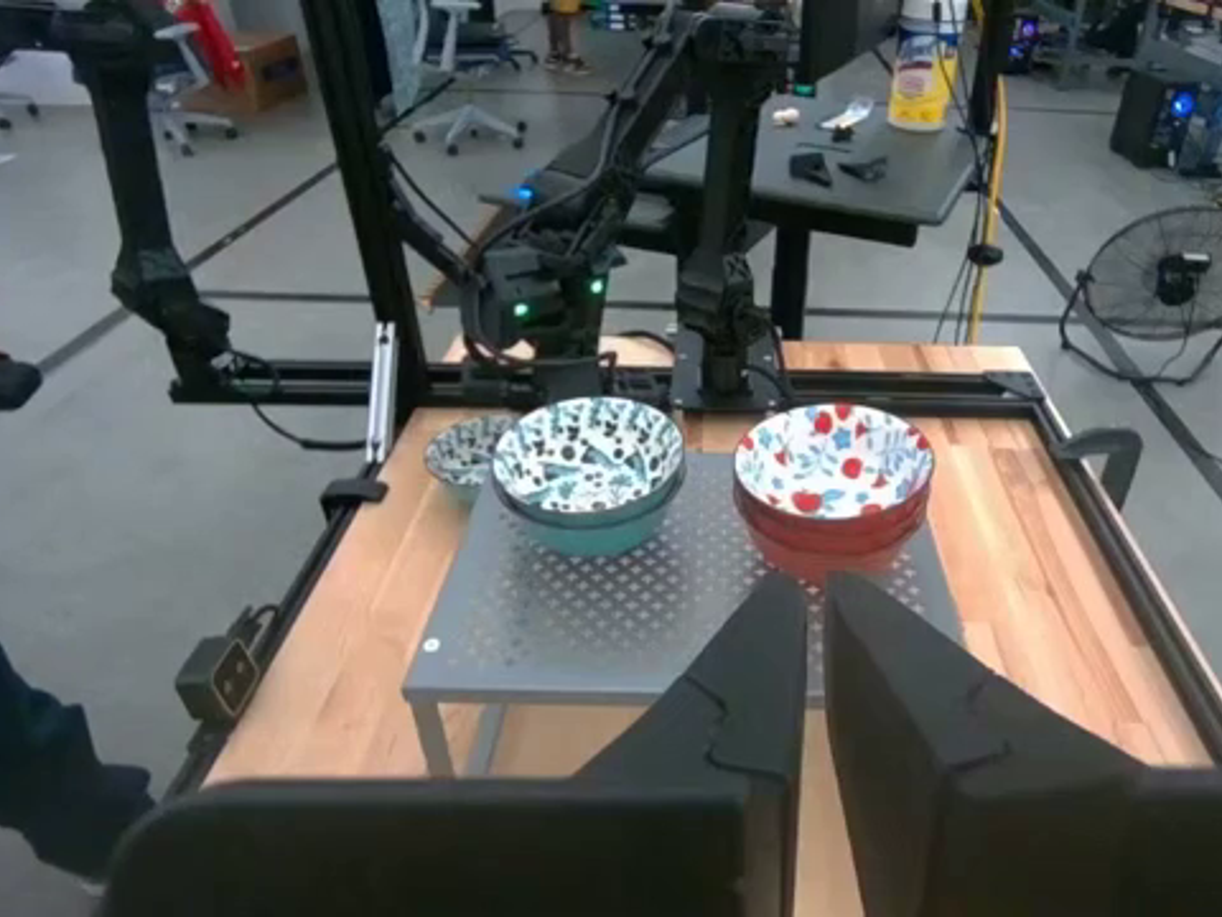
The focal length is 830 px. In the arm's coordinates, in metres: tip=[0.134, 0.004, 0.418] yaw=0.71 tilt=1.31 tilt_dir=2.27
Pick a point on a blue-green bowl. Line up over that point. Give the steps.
Blue-green bowl: at (589, 469)
Where the gripper would land: below the picture
Gap right in the picture ≈ -0.095 m
Gap up in the picture ≈ 0.345 m
Picture right, in the arm's axes = (cos(yaw), sin(yaw)) = (cos(0.71), sin(0.71)) = (0.758, 0.652)
Picture up, in the arm's axes = (-sin(yaw), cos(yaw)) = (-0.652, 0.758)
Move = gap right × picture right + gap up × picture up = -0.095 × (0.758, 0.652) + 0.345 × (-0.652, 0.758) = (-0.297, 0.200) m
New position = tip + move = (0.134, 0.004) + (-0.297, 0.200) = (-0.163, 0.204) m
Distance to move = √((-0.297)² + 0.200²) = 0.358 m
Lined up already (within 0.02 m)? 0.358 ≥ 0.02, so no
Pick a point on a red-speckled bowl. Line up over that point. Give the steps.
Red-speckled bowl: at (836, 477)
Where the gripper would land: below the picture
Gap right in the picture ≈ 0.058 m
Gap up in the picture ≈ 0.322 m
Picture right, in the arm's axes = (cos(yaw), sin(yaw)) = (cos(0.71), sin(0.71)) = (0.758, 0.652)
Picture up, in the arm's axes = (-sin(yaw), cos(yaw)) = (-0.652, 0.758)
Move = gap right × picture right + gap up × picture up = 0.058 × (0.758, 0.652) + 0.322 × (-0.652, 0.758) = (-0.166, 0.282) m
New position = tip + move = (0.134, 0.004) + (-0.166, 0.282) = (-0.032, 0.286) m
Distance to move = √((-0.166)² + 0.282²) = 0.327 m
Lined up already (within 0.02 m)? 0.327 ≥ 0.02, so no
